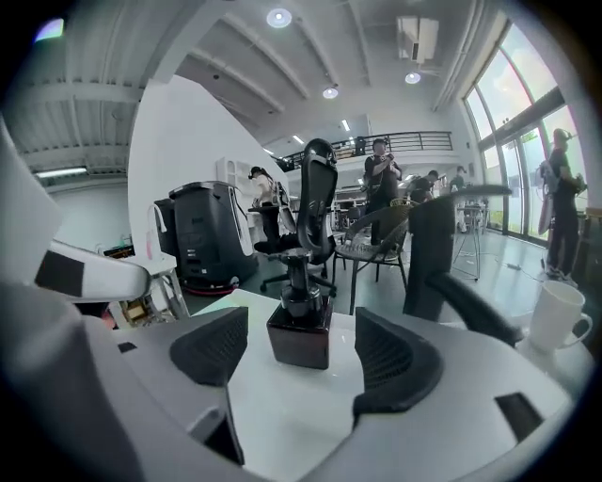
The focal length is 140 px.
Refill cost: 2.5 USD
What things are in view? Chairs, people, a white mug, a dark square object, a large black machine, windows, ceiling lights
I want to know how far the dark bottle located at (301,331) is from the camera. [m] 0.124 meters
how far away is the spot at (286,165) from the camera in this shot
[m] 6.658 meters
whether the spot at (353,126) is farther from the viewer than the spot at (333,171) yep
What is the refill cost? 2.5 USD
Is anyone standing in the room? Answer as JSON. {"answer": "yes"}
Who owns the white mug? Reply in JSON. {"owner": null, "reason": "can't tell from the photo"}
